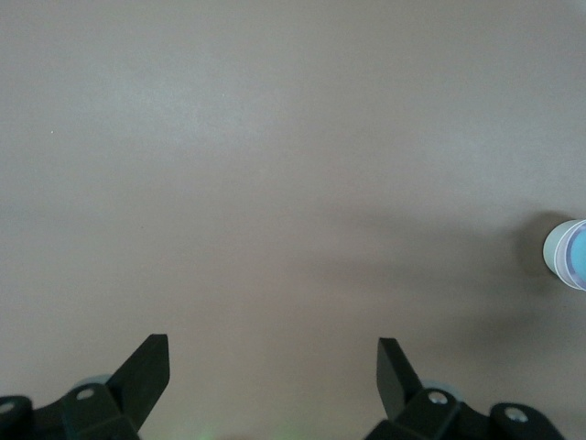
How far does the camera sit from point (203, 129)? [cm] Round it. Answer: From the lens, point (203, 129) is about 58 cm away.
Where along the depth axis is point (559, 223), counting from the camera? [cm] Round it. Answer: Point (559, 223) has a depth from the camera of 60 cm.
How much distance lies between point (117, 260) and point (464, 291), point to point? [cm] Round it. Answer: The distance from point (117, 260) to point (464, 291) is 61 cm.
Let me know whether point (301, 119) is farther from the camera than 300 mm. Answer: Yep.
